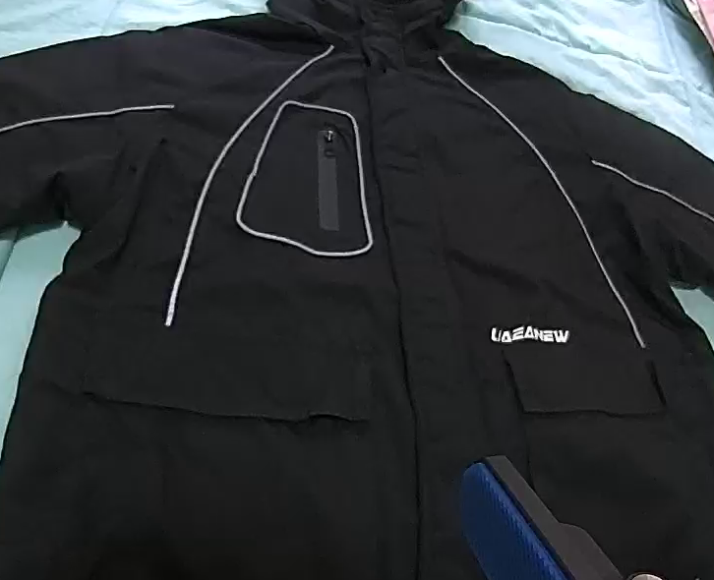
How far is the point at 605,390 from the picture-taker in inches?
16.68

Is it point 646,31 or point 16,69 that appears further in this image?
point 646,31

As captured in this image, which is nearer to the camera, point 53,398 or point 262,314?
point 53,398

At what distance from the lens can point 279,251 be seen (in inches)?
16.77

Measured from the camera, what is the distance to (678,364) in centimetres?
45.4

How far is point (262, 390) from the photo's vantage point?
36.1cm

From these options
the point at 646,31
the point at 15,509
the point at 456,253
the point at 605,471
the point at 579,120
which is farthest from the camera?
the point at 646,31

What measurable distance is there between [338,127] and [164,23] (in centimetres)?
22.3

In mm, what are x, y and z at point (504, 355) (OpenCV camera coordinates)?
(106, 46, 424)

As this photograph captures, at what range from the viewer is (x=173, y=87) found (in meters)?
0.479

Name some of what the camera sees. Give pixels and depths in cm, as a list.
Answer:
- large black hooded jacket [324,319]: 40.3 cm

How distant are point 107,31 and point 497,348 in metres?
0.465

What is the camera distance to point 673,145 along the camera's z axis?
619 millimetres

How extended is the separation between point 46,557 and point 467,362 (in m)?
0.292

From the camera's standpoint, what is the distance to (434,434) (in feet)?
1.236

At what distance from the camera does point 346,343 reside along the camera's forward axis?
1.304 feet

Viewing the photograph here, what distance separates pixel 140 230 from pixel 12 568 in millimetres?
242

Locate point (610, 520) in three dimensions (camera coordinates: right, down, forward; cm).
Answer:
(17.9, 15.2, 36.8)
